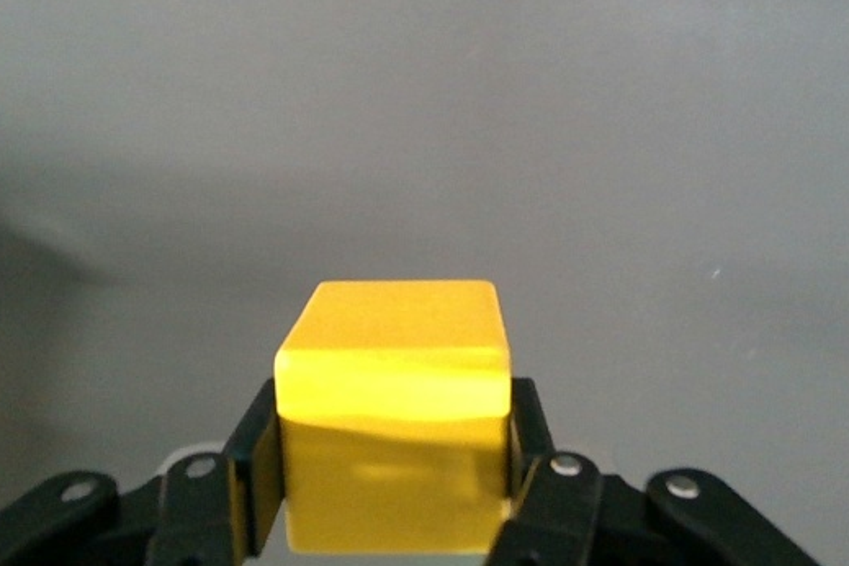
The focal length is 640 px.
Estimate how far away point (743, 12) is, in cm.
49.9
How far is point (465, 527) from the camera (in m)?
0.135
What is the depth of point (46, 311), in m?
0.605
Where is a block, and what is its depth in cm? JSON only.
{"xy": [393, 368], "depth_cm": 12.8}
